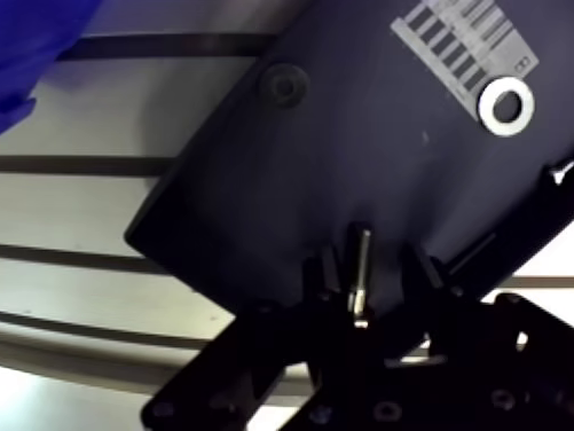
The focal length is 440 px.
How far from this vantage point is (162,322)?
21.5 centimetres

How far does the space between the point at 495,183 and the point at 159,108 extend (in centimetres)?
13.8

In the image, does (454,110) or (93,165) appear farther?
(93,165)

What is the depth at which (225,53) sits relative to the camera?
0.153 m

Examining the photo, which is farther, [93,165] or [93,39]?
[93,165]

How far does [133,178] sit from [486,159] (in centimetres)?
14.4

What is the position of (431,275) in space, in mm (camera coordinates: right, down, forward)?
(50, 21, 147)

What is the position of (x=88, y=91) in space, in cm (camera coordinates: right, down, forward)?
(-7.8, -4.9, 15.7)

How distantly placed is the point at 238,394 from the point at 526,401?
70 millimetres

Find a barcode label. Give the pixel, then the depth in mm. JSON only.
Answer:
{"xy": [457, 47], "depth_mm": 141}

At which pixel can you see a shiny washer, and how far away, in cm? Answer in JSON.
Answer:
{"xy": [505, 107], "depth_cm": 15.0}

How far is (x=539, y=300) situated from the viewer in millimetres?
206

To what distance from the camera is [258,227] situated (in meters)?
0.179

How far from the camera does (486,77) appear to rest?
0.477ft

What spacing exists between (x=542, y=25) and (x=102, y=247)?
0.210m

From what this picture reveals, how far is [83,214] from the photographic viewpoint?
18.5 cm

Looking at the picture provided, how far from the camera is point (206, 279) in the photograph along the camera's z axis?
169mm

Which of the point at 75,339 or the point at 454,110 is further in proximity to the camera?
the point at 75,339

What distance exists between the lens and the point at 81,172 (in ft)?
0.579
